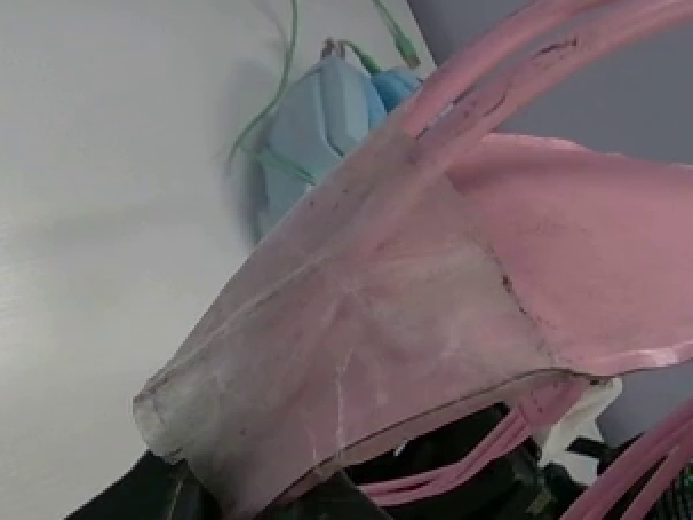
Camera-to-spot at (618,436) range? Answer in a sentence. Looking through the camera, the spot at (618,436) is about 86.3 cm away.
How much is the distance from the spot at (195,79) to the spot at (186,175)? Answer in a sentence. A string stretched from the spot at (195,79) to the spot at (186,175) would measure 8.6 cm.
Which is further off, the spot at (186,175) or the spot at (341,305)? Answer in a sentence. Of the spot at (186,175) and the spot at (341,305), the more distant from the viewpoint is the spot at (186,175).
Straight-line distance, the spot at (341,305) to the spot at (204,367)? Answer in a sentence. The distance of the spot at (341,305) from the spot at (204,367) is about 2.1 cm.
